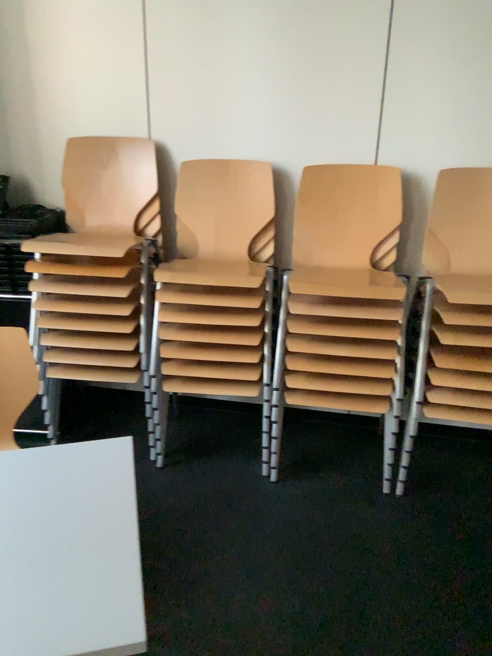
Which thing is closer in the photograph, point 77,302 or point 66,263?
point 66,263

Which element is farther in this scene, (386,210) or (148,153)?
(148,153)

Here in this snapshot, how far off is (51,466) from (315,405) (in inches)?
44.3

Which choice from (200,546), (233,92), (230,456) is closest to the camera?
(200,546)

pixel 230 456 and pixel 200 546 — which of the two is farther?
pixel 230 456

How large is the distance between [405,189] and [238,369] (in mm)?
1047

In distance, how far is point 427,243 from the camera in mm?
2299

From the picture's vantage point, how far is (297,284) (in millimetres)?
2160

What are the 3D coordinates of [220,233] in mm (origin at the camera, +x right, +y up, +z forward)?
(-109, 389, 2414)

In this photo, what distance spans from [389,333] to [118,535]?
1371 mm

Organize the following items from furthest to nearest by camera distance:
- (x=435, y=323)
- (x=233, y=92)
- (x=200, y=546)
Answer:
(x=233, y=92)
(x=435, y=323)
(x=200, y=546)

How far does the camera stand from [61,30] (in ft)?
7.77

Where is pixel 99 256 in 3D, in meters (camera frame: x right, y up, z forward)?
(-0.56, 0.25, 2.09)

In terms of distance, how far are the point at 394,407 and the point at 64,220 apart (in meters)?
1.70

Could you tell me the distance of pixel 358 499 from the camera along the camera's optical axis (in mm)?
2283

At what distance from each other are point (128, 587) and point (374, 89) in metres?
2.02

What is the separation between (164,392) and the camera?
92.5 inches

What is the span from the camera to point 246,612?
5.79 ft

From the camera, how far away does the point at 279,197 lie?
2.46 meters

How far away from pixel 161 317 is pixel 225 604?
41.0 inches

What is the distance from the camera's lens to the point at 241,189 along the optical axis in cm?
237

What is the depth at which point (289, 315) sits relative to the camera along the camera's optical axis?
2.15 metres

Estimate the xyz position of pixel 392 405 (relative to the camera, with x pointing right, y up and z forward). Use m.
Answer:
(0.58, -0.33, 2.16)
